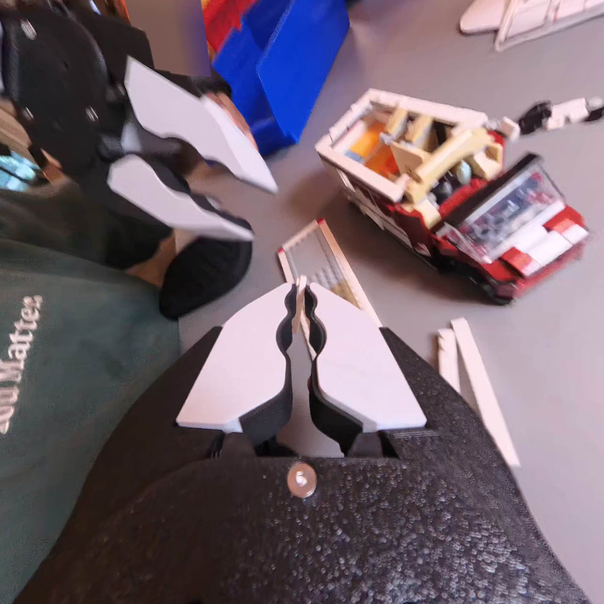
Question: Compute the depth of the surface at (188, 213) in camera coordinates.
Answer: Somewhere near 15.9 cm.

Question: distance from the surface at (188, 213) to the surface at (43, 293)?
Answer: About 21.3 cm apart.

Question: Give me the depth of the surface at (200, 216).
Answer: Approximately 15.8 cm.

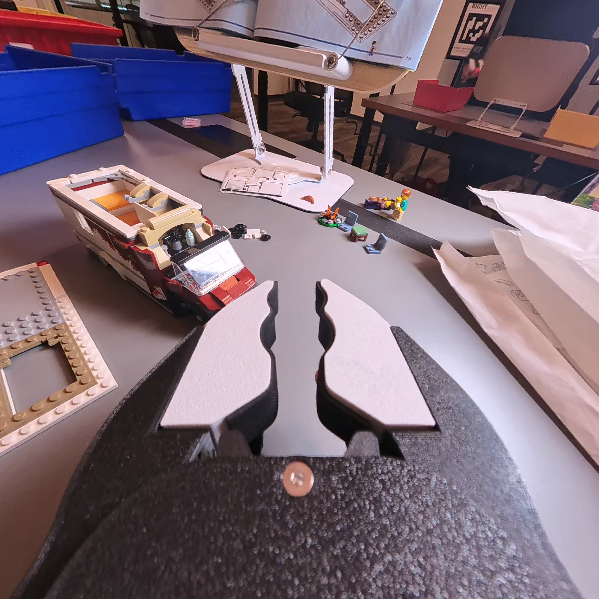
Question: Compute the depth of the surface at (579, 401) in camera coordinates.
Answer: Somewhere near 18.0 cm.

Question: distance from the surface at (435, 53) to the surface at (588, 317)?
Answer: About 433.8 cm apart.

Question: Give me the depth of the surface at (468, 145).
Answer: Approximately 129.9 cm.

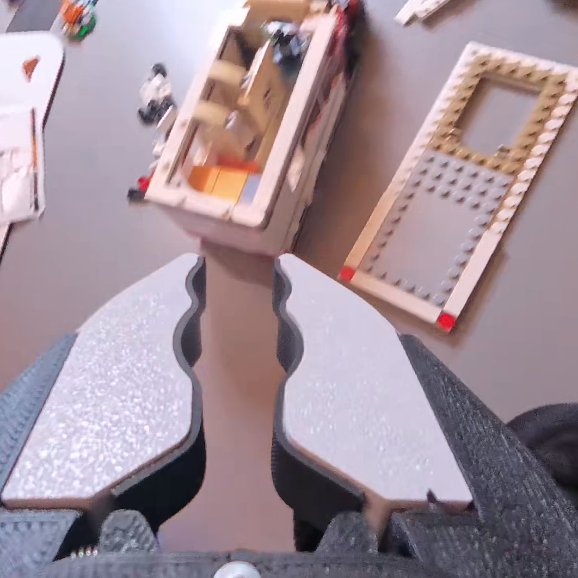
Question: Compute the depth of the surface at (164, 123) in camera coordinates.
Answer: Somewhere near 29.6 cm.

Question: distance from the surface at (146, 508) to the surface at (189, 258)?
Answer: About 6.9 cm apart.

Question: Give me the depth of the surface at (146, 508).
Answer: Approximately 6.7 cm.

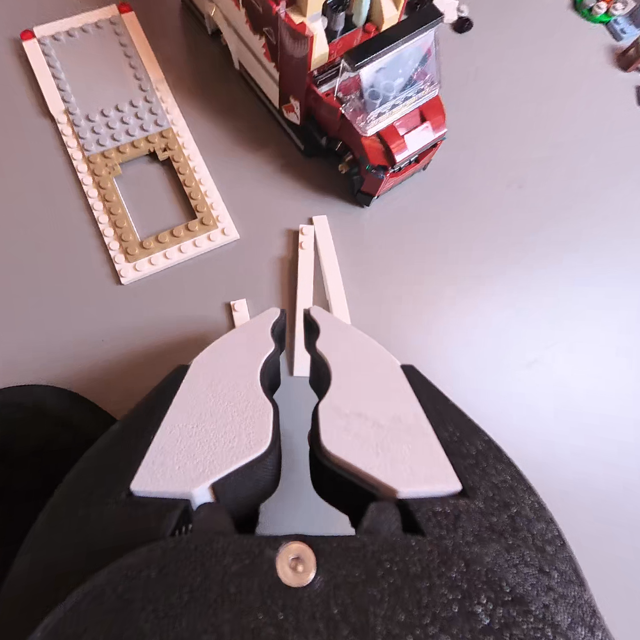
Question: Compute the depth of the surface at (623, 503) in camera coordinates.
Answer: Somewhere near 17.4 cm.

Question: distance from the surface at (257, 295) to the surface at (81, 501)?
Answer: About 12.5 cm apart.

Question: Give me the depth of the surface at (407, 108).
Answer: Approximately 16.0 cm.

